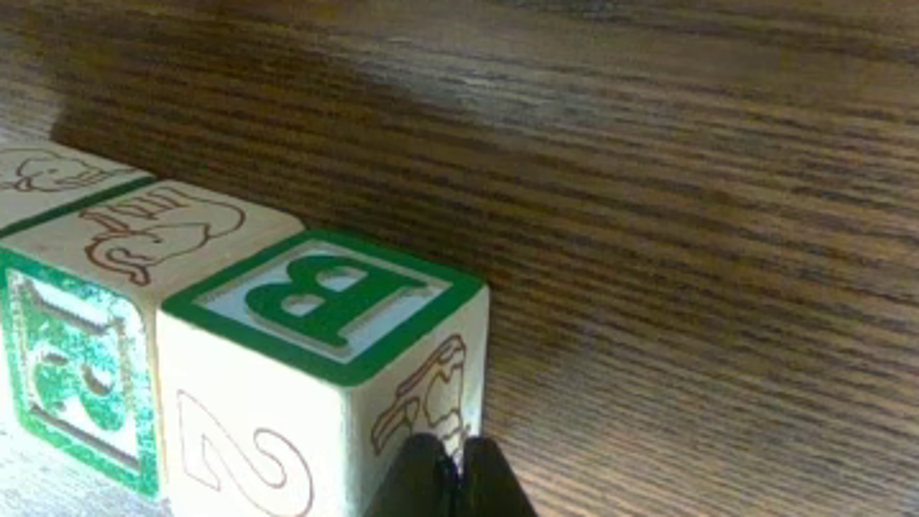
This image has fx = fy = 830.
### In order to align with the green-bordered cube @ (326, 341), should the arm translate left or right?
Left.

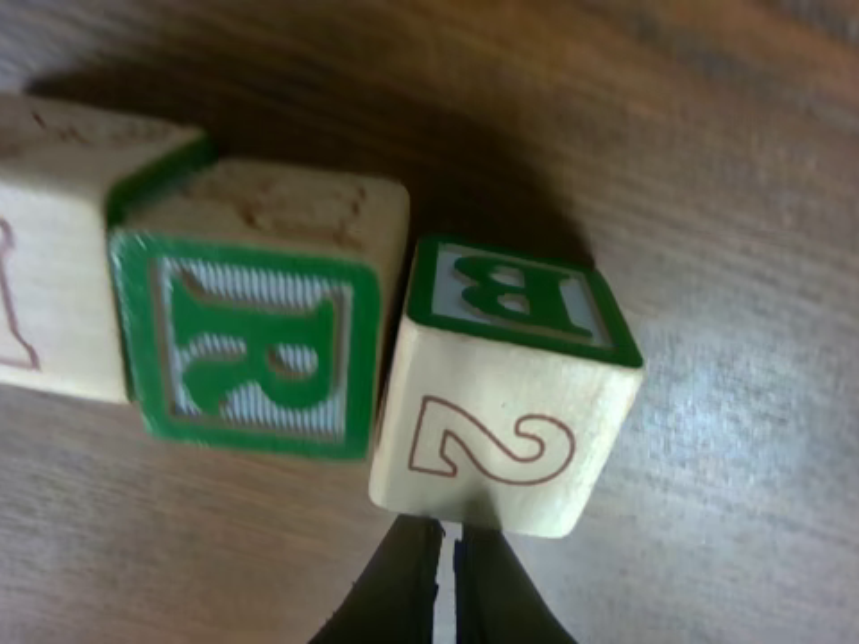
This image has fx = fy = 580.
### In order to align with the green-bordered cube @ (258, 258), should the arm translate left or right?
Left.

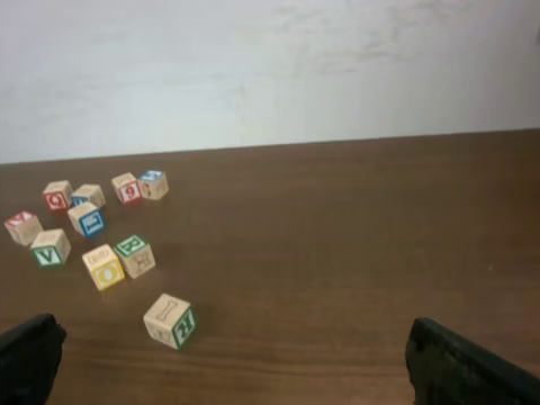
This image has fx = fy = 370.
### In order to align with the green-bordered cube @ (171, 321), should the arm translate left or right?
Left.

